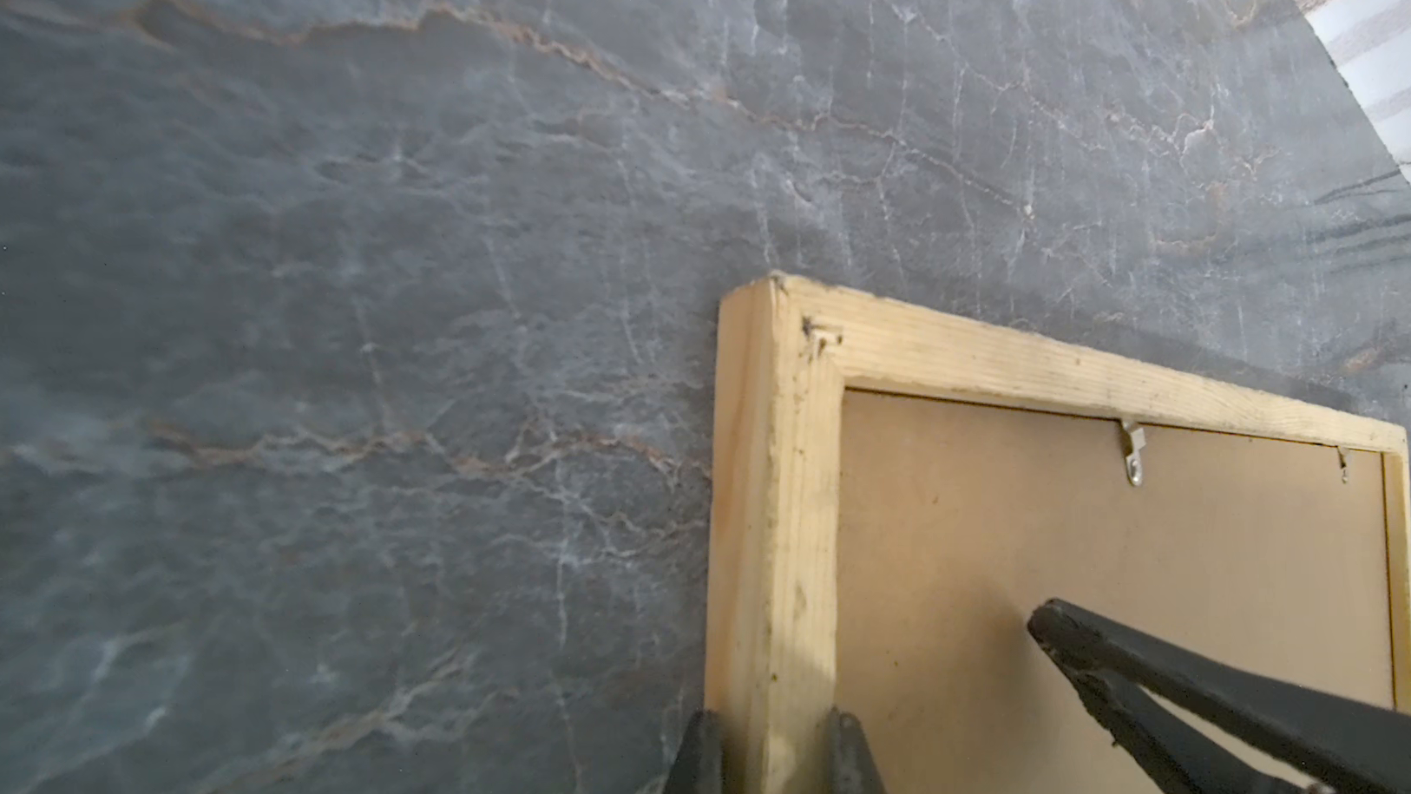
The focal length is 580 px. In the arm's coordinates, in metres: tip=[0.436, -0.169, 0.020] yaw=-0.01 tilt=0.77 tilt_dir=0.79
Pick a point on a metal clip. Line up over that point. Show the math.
Metal clip: pixel (1132, 427)
Going straight down, the gripper lands at: (774, 744)
Gap right in the image ≈ 0.128 m
Gap up in the image ≈ 0.049 m
Image right, in the arm's axes = (cos(yaw), sin(yaw)) = (cos(-0.01), sin(-0.01)) = (1.000, -0.010)
Image up, in the arm's axes = (-sin(yaw), cos(yaw)) = (0.010, 1.000)
Move = gap right × image right + gap up × image up = 0.128 × (1.000, -0.010) + 0.049 × (0.010, 1.000) = (0.128, 0.048) m
Goal = tip + move = (0.436, -0.169) + (0.128, 0.048) = (0.564, -0.121) m
Length of the move = √(0.128² + 0.048²) = 0.137 m
Lined up to begin with (within 0.02 m)? 0.137 ≥ 0.02, so no
